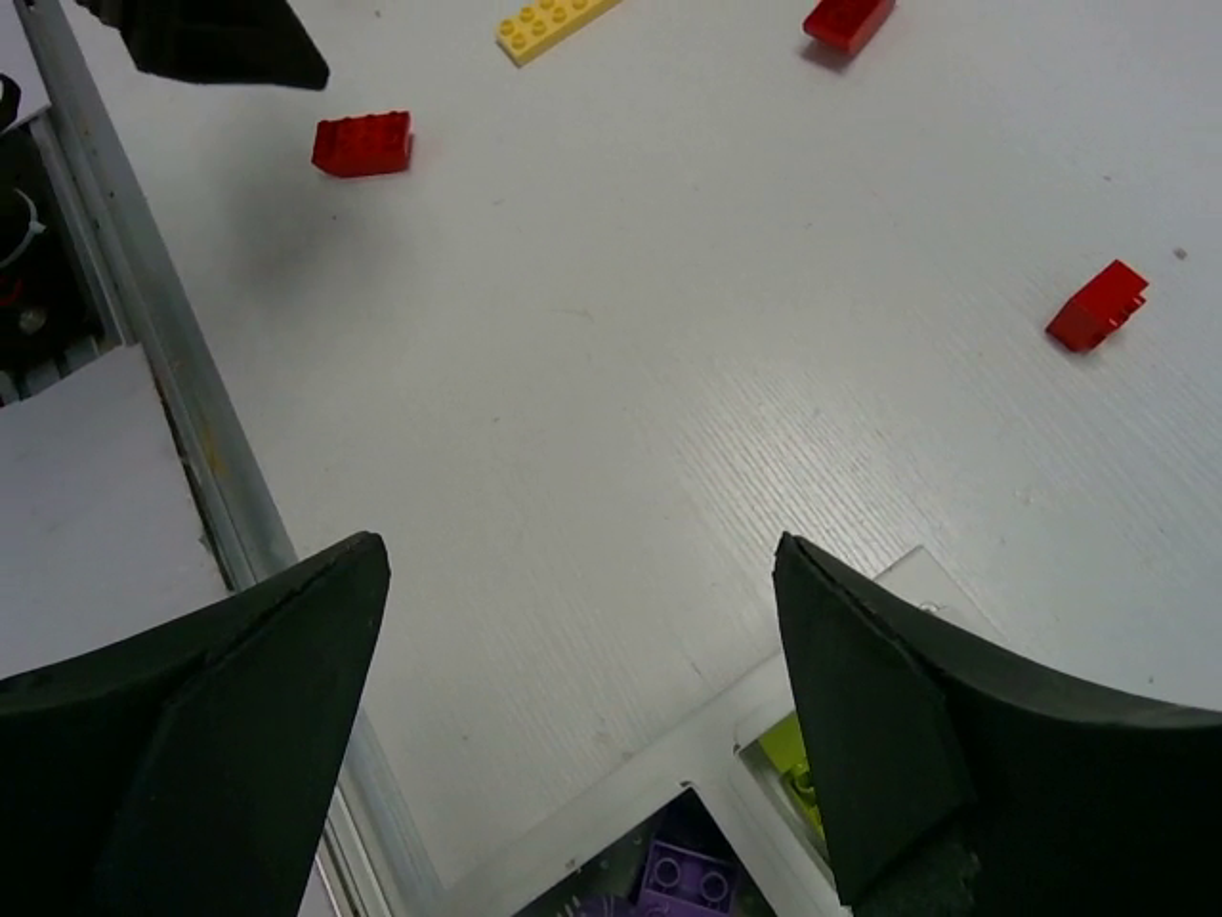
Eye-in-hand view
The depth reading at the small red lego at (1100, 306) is 34.9 centimeters.
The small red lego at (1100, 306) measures 2.5 centimeters across.
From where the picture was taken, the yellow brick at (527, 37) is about 48.9 centimeters away.
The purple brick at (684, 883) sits 25.5 centimeters from the camera.
